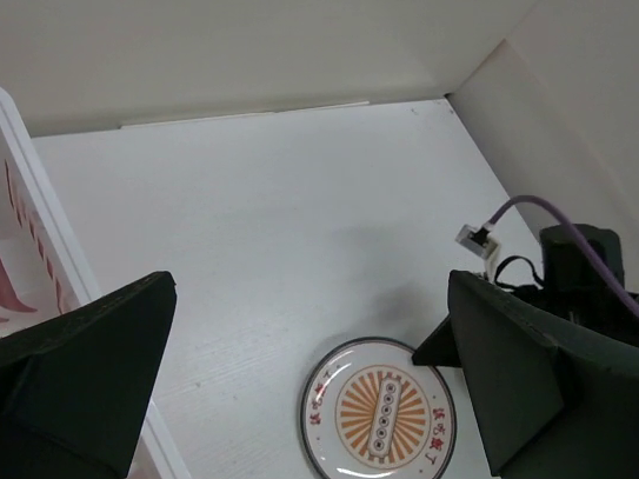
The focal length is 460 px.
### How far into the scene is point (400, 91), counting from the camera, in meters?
0.830 m

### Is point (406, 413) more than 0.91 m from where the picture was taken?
no

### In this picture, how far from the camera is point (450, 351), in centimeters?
53.3 cm

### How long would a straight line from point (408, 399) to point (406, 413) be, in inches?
0.6 in

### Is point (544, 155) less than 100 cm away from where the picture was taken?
yes

